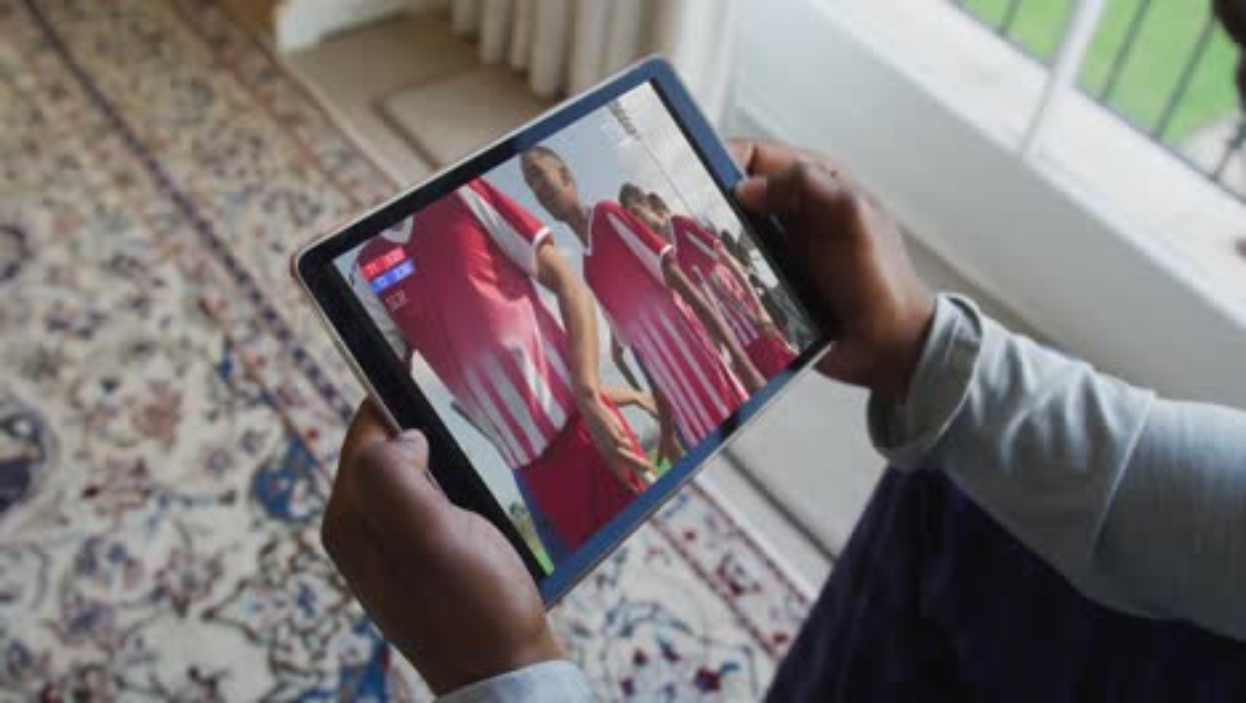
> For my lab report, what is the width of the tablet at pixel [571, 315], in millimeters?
194 mm.
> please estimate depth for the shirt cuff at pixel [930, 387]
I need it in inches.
29.2 in.
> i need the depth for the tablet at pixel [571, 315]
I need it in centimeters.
70.9 cm.
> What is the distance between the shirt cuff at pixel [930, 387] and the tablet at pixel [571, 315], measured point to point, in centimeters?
18.6 cm.
